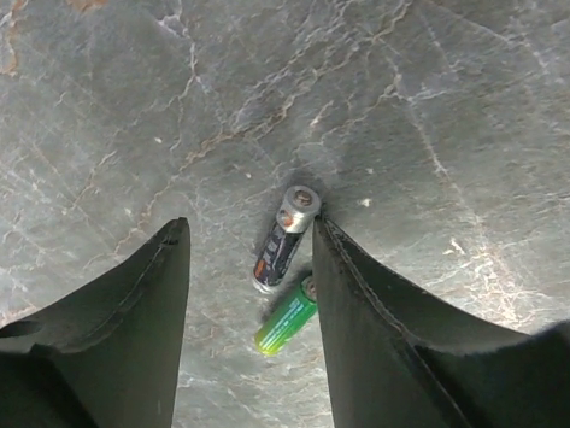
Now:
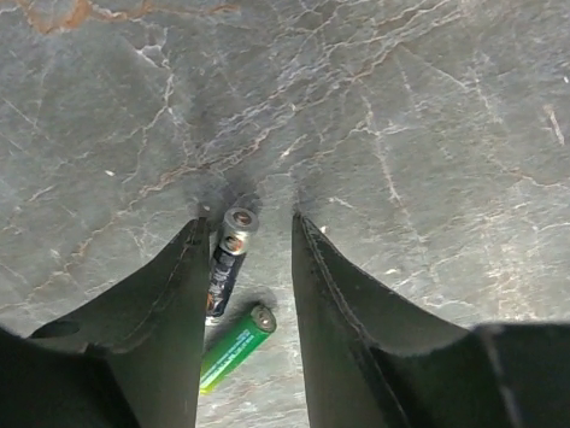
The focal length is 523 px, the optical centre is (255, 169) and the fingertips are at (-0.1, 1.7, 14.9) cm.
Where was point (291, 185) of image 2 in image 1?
[325, 154]
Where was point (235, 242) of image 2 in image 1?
[287, 218]
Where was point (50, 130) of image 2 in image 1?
[103, 100]
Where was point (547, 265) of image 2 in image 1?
out of view
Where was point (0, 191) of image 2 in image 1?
[77, 155]
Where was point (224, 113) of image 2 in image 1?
[248, 81]
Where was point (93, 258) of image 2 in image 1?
[159, 218]
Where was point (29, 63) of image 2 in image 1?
[75, 39]
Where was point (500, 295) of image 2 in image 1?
out of view
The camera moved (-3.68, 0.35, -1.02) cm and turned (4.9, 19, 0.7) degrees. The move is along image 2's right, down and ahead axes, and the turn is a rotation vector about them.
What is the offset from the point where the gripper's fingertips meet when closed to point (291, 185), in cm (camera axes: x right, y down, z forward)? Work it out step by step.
In image 1: (325, 154)
Lens distortion: small
Corrected for the turn = (325, 154) rotated by (-4.9, -19, -0.7) degrees = (150, 199)
Parallax in x = 150 - 291 = -141 px
Pixels from centre = 150 - 255 = -105 px
Depth = (focal length * move right - pixels from centre * move ahead) / parallax = (523 * (-3.68) - (-105) * (-1.02)) / (-141) = (-1924.64 - 107.1) / (-141) = -2031.74 / (-141) = 14.4 cm
Right of the camera = (x - centre x) * depth / focal length = (291 - 255) * 14.4 / 523 = 1.0 cm
Down from the camera = (y - centre y) * depth / focal length = (185 - 169) * 14.4 / 523 = 0.4 cm
Offset = (right, down, depth) - fingertips = (1.0, 0.4, 14.4) - (-0.1, 1.7, 14.9) = (1.1, -1.3, -0.5) cm
Would closing now pinch that exact spot? maybe
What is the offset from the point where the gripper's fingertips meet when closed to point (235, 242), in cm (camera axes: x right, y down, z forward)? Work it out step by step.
In image 1: (287, 218)
Lens distortion: small
Corrected for the turn = (287, 218) rotated by (-4.9, -19, -0.7) degrees = (110, 267)
Parallax in x = 110 - 235 = -125 px
Pixels from centre = 110 - 255 = -145 px
Depth = (focal length * move right - pixels from centre * move ahead) / parallax = (523 * (-3.68) - (-145) * (-1.02)) / (-125) = (-1924.64 - 147.9) / (-125) = -2072.54 / (-125) = 16.6 cm
Right of the camera = (x - centre x) * depth / focal length = (235 - 255) * 16.6 / 523 = -0.6 cm
Down from the camera = (y - centre y) * depth / focal length = (242 - 169) * 16.6 / 523 = 2.3 cm
Offset = (right, down, depth) - fingertips = (-0.6, 2.3, 16.6) - (-0.1, 1.7, 14.9) = (-0.5, 0.6, 1.7) cm
Would closing now pinch that exact spot? maybe
